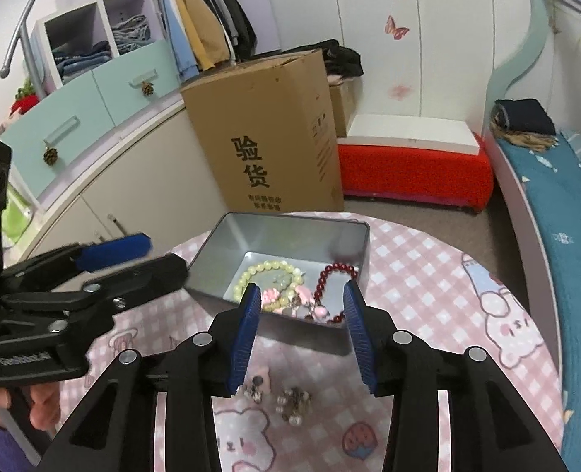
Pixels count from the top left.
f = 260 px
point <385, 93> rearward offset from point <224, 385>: 110.0 cm
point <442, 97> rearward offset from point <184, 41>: 30.7 cm
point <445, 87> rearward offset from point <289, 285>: 73.9 cm
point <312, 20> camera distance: 97.5 cm
